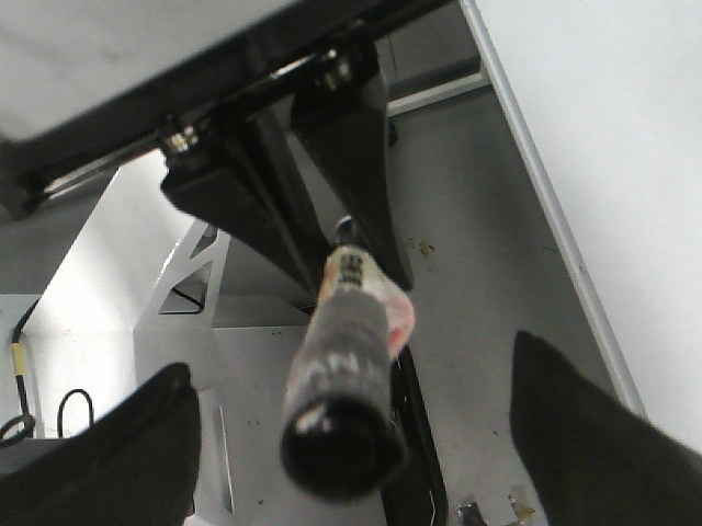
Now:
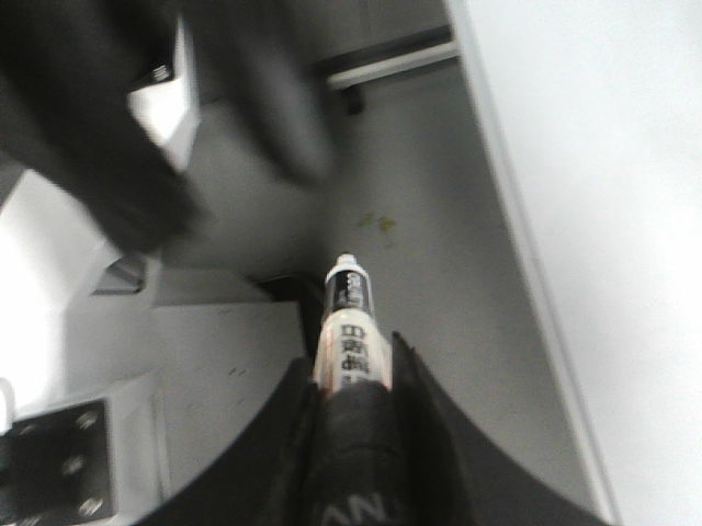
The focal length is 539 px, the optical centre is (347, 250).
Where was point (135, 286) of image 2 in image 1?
[196, 308]
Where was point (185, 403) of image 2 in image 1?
[244, 419]
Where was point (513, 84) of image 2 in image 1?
[543, 101]
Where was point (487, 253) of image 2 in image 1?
[530, 273]
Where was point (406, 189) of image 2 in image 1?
[445, 213]
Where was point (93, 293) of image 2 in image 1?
[159, 314]
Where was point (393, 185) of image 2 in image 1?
[432, 210]
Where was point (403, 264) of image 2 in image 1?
[445, 287]
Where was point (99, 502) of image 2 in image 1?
hidden
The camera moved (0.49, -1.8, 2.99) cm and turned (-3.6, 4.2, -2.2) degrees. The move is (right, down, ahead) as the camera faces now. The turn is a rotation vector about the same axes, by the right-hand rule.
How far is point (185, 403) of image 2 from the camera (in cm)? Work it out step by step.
Same point in image 1: (244, 419)
Lens distortion: small
With the camera's turn undone = (244, 419) rotated by (3.6, -4.2, 2.2) degrees = (199, 380)
Shift in y = 380 - 403 = -23 px
Pixels from centre = 380 - 250 = 130 px
Depth = (focal length * move down - pixels from centre * move ahead) / shift = (539 * (-1.8) - 130 * 2.99) / (-23) = (-970.2 - 388.7) / (-23) = -1358.9 / (-23) = 59.1 cm
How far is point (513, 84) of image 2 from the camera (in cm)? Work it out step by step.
Same point in image 1: (543, 101)
Lens distortion: small
With the camera's turn undone = (543, 101) rotated by (3.6, -4.2, 2.2) degrees = (509, 75)
Shift in y = 75 - 84 = -9 px, too small to triangulate
Estimated depth ~ 42.8 cm
